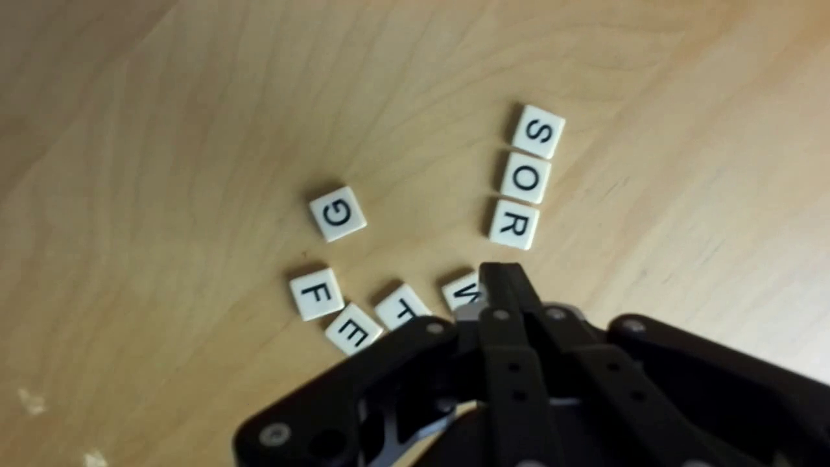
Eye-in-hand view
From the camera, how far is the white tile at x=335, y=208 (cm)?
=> Approximately 19.8 centimeters.
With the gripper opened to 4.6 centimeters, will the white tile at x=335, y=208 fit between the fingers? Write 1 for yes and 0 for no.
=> 1
